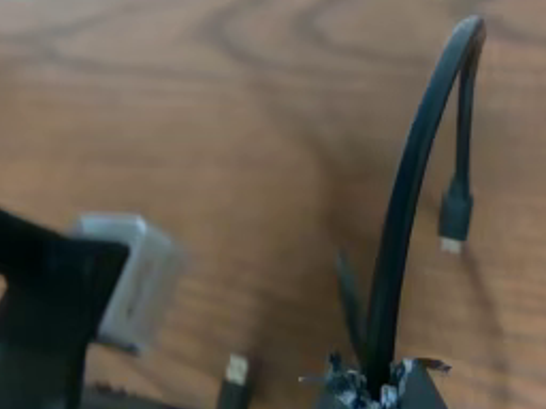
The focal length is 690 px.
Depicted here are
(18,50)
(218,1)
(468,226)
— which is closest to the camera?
(468,226)

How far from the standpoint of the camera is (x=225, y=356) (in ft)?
1.26

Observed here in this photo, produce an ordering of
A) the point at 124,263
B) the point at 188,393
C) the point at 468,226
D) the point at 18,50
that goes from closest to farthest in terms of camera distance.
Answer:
the point at 124,263, the point at 468,226, the point at 188,393, the point at 18,50

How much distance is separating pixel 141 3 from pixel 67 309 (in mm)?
396

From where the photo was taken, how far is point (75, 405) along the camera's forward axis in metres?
0.23

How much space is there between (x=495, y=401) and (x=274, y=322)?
128mm

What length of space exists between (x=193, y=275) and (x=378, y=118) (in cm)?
14.4

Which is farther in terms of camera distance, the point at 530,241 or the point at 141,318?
the point at 530,241

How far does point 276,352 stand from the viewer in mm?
369

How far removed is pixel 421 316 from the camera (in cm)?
32.9

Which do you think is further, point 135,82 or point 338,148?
point 135,82

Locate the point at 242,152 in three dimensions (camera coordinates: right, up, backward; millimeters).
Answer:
(-18, 33, -440)

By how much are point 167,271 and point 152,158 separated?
0.796 feet

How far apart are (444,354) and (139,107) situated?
302mm

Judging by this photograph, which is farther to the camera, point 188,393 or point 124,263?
point 188,393

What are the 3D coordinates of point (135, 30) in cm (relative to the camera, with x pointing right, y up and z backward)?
(-10.7, 13.8, -56.2)

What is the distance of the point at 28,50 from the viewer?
64.2 centimetres

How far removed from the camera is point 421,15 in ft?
1.32

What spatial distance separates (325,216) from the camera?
1.262 ft

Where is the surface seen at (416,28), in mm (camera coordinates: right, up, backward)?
(86, 105, -400)

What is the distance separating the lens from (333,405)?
0.09 m

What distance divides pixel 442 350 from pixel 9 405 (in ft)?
0.60

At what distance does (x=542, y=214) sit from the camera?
0.31m
